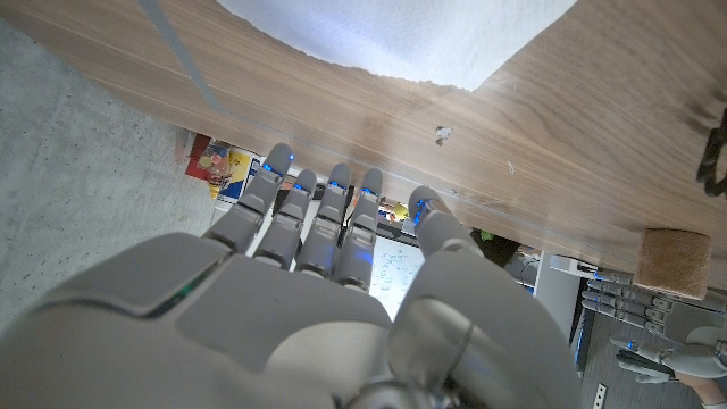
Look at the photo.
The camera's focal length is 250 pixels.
[request] How far away does the point at (x=61, y=268) sit from the point where this was shot? I need it in centimetres.
[reply] 48.2 cm
[request] Checking: how far is the towel located at (x=386, y=33) from the point at (x=651, y=132)? I need it in centimetres. It may not be in the frame, in which case answer 'can't see it'.
[reply] 19.1 cm
[request] If you measured straight from the point at (x=618, y=68) to the point at (x=401, y=81) with a ruler, what would you get? I need it in centimetres.
[reply] 12.4 cm
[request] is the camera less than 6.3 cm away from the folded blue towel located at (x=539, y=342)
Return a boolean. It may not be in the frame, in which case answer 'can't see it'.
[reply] can't see it
